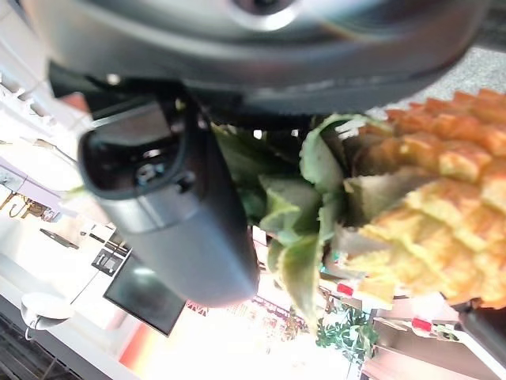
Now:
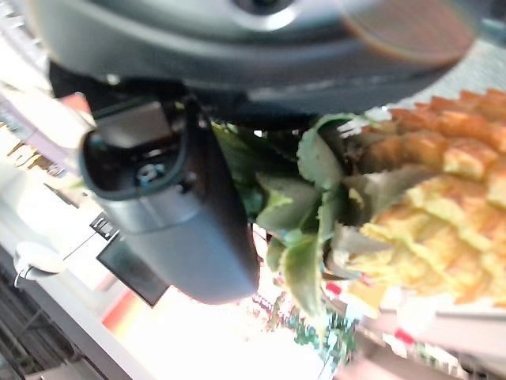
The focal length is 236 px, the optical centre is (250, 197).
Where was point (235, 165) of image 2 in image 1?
moved
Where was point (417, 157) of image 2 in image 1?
moved
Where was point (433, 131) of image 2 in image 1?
moved
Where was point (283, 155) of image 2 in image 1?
moved
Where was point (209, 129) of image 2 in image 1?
on the gripper
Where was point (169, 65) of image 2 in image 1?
on the gripper
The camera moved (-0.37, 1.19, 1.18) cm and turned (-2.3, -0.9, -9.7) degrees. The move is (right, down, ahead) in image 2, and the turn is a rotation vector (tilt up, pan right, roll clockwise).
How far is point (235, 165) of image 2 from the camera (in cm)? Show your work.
Match in image 1: it moved, so can't triangulate
Depth ≈ 9.1 cm
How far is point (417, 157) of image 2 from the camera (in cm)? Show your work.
Match in image 1: it moved, so can't triangulate
Depth ≈ 8.5 cm
